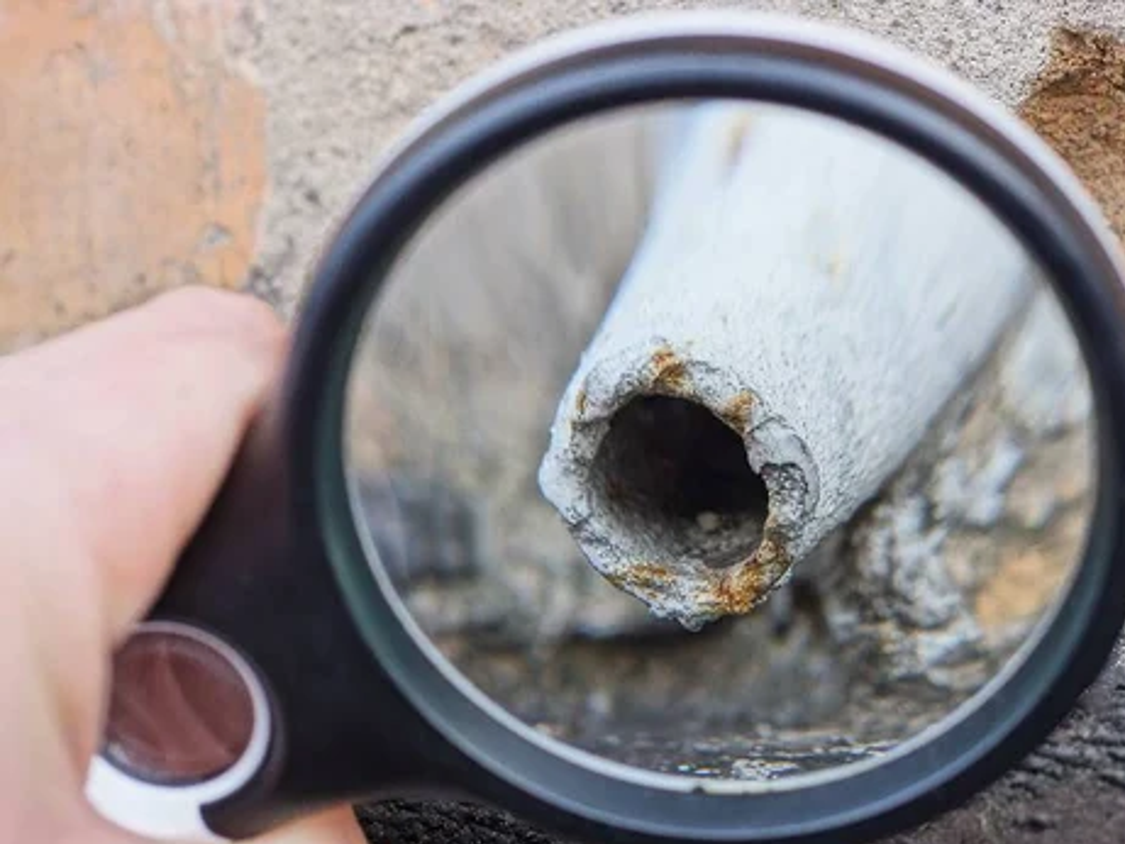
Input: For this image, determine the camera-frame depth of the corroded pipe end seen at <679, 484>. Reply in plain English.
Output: The camera sees the corroded pipe end seen at <679, 484> at a depth of 28.1cm.
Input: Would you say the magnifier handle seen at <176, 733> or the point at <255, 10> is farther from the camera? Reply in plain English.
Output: Of the magnifier handle seen at <176, 733> and the point at <255, 10>, the camera is farther from the point at <255, 10>.
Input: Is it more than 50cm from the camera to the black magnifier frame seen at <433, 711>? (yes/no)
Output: no
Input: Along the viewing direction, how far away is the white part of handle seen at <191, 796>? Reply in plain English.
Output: The depth of the white part of handle seen at <191, 796> is 23.3cm.
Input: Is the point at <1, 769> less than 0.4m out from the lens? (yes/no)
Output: yes
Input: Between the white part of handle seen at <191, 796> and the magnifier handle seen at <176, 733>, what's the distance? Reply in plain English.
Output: As the crow flies, the white part of handle seen at <191, 796> to the magnifier handle seen at <176, 733> is 0.7cm.
